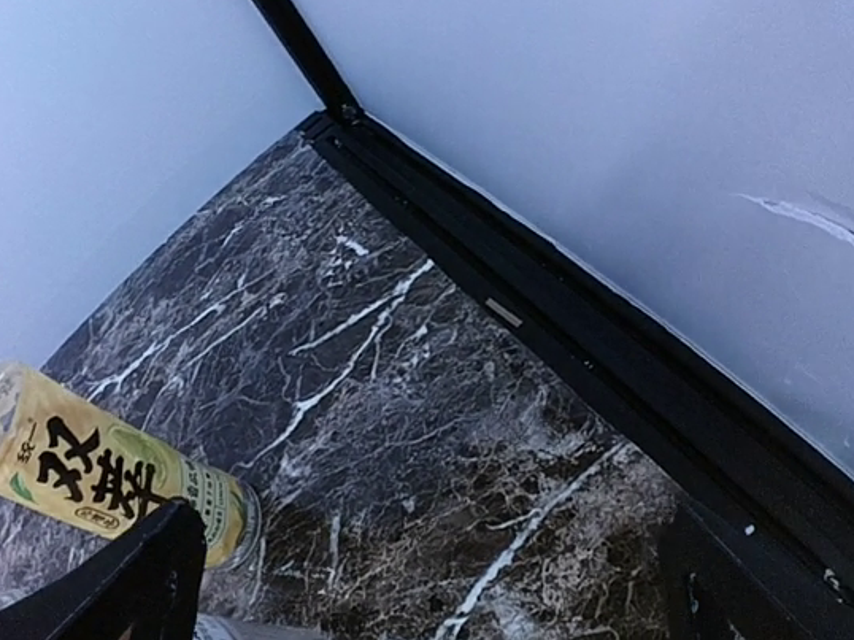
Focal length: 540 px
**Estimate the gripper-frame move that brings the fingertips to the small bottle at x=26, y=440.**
Left by 0.168 m, down by 0.053 m and forward by 0.061 m.

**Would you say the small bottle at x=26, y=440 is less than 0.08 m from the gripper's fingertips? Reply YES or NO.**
NO.

